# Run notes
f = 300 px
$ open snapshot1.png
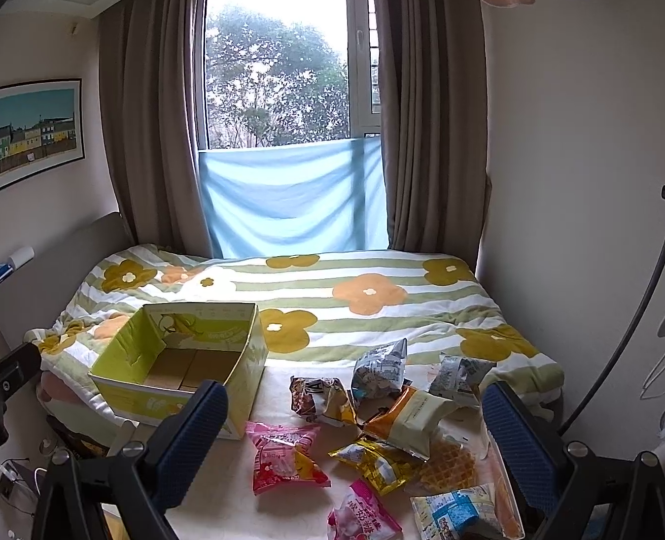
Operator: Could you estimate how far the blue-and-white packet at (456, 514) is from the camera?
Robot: 0.232 metres
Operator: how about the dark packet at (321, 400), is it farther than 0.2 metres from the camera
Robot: yep
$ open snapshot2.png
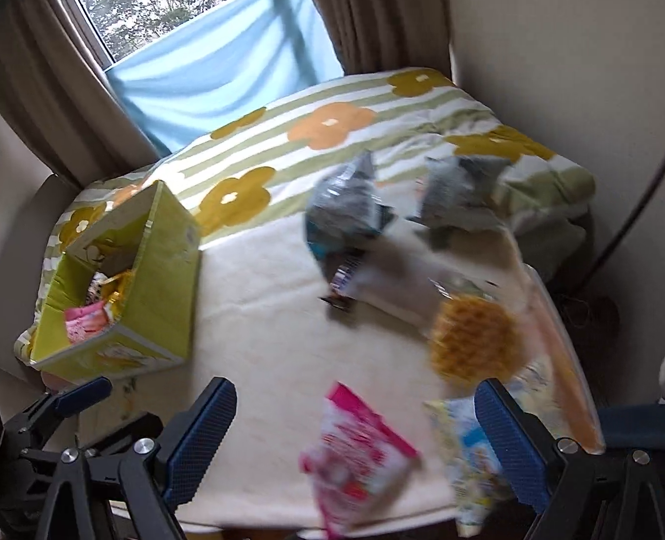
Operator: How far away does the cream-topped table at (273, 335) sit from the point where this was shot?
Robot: 0.336 metres
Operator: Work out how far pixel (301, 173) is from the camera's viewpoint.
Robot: 0.814 metres
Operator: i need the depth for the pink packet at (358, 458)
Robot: 0.207 metres
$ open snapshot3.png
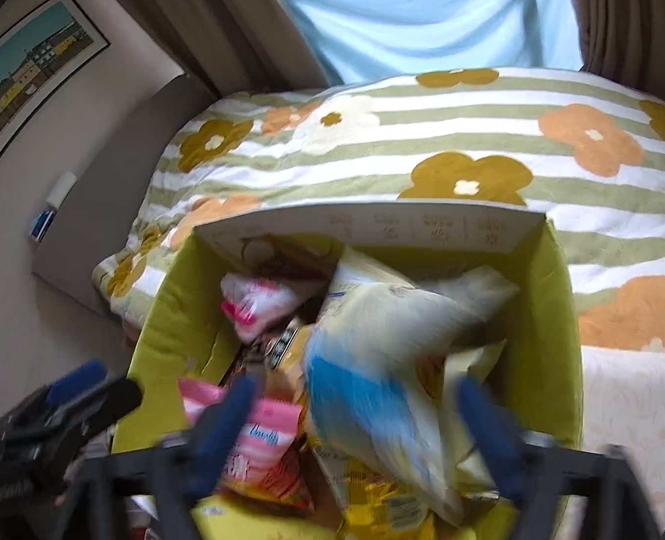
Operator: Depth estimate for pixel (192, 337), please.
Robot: 0.278 metres
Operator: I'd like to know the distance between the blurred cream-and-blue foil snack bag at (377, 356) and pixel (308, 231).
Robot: 0.132 metres
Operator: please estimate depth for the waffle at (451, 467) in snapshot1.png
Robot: 0.328 metres
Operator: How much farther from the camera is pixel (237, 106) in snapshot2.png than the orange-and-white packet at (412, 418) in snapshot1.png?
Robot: 1.000 metres
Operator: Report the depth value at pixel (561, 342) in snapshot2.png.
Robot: 0.205 metres
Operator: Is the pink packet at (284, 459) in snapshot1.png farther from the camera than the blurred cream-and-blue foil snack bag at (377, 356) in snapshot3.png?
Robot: yep
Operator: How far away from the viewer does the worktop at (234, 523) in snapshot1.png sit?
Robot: 0.294 metres
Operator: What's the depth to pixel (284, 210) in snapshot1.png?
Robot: 1.727 metres
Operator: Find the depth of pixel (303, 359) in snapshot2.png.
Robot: 0.310 metres
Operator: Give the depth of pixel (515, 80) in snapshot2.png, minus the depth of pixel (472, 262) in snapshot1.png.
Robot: -0.819 metres
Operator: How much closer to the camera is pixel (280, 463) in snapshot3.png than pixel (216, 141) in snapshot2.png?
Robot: 0.907 metres
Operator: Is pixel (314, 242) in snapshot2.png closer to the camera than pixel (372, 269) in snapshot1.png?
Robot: yep
